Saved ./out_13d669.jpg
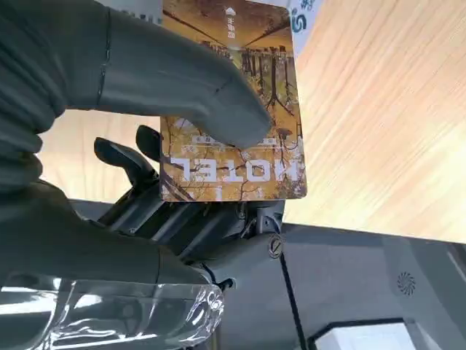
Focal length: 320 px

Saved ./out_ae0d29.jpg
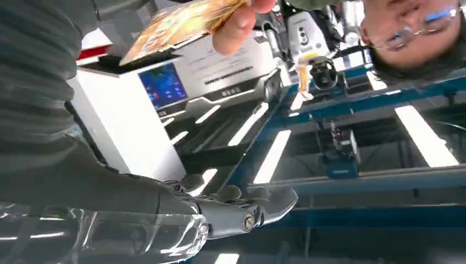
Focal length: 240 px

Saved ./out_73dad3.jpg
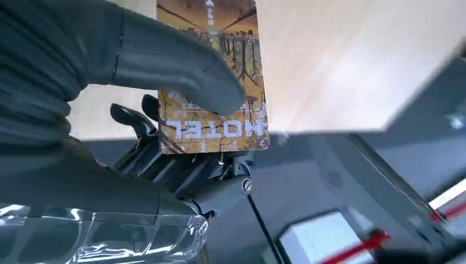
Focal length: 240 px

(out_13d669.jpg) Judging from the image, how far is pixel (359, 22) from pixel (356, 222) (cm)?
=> 24.3
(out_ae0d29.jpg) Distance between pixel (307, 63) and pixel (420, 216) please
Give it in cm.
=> 145.9
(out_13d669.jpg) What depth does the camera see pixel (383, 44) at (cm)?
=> 21.1
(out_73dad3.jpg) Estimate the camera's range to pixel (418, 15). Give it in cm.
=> 30.5
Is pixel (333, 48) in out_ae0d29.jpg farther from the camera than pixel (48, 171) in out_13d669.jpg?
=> Yes.
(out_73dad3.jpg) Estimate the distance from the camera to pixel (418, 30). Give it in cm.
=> 32.6
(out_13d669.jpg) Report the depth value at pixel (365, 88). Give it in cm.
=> 23.6
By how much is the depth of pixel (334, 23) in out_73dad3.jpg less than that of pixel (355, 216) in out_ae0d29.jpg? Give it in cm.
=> 175.7
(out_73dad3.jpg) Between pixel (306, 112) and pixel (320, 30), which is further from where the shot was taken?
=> pixel (306, 112)
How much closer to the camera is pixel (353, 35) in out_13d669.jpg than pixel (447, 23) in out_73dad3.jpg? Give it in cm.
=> 13.2
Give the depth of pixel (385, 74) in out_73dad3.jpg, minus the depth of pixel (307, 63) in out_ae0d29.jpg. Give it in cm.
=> -160.0
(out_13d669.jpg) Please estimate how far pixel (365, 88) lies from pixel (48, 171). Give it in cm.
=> 25.8
